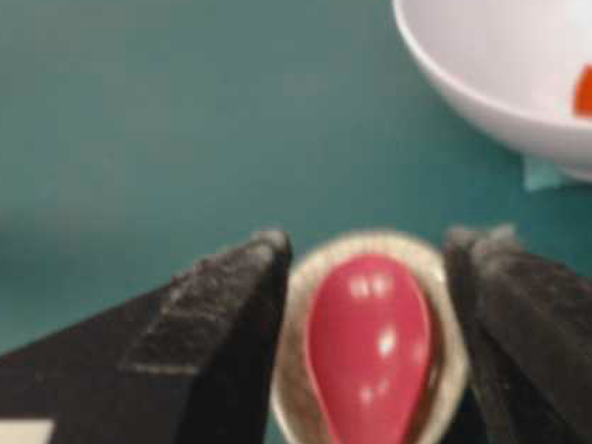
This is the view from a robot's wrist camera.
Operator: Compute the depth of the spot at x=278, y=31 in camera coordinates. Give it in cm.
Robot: The camera is 43.3 cm from the spot at x=278, y=31.
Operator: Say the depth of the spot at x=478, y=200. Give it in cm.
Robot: Approximately 33.7 cm.
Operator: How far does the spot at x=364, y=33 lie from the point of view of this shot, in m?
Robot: About 0.419 m.
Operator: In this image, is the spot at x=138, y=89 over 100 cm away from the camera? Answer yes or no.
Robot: No.
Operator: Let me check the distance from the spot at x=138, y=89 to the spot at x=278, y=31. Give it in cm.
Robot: Best guess: 7.1 cm.
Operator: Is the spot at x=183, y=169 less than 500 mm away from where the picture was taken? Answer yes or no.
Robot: Yes.
